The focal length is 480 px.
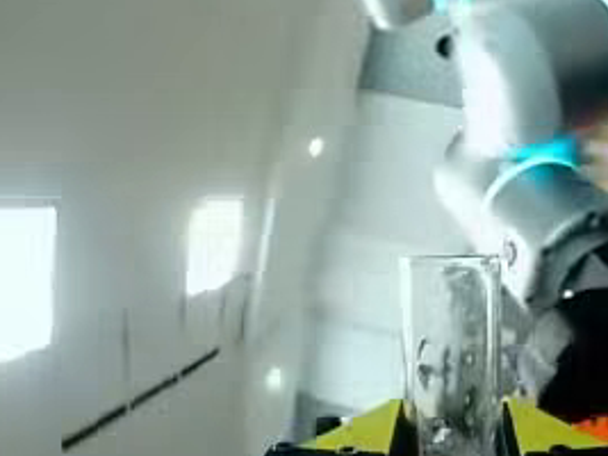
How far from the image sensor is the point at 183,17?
241.6cm

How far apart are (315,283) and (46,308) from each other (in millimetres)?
3983

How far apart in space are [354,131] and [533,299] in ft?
17.447

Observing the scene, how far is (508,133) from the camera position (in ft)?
0.928

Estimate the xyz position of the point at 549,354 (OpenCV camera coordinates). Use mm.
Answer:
(107, 58, 190)

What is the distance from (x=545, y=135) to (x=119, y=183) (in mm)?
2337

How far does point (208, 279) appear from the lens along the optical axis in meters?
3.333

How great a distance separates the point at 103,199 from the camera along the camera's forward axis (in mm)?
2242

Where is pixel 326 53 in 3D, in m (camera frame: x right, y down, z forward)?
(0.149, -1.588, 4.264)

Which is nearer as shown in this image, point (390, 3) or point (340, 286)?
point (390, 3)

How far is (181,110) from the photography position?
8.756 feet

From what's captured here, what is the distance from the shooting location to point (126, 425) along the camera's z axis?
2627 mm

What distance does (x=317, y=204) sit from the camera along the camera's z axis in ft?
16.781

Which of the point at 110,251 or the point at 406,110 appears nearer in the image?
the point at 110,251

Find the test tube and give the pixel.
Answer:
[449,406]

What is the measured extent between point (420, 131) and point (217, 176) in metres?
2.804

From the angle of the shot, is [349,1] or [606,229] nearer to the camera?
[606,229]

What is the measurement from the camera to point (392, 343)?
17.660 feet
